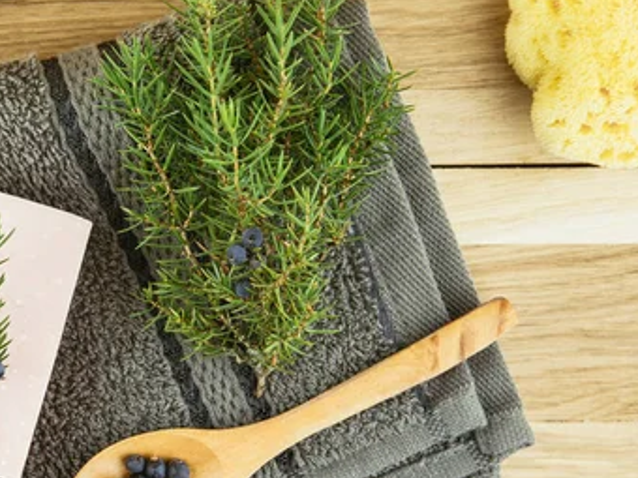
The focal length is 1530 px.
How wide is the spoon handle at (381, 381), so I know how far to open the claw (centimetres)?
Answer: 1.1
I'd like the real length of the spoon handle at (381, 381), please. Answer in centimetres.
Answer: 9.6
